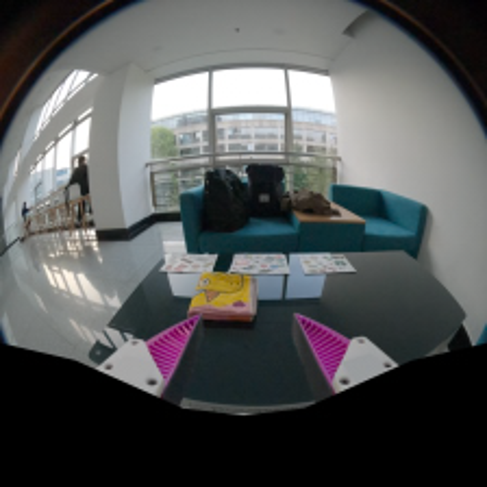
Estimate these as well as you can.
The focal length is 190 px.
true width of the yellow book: 6.4 inches
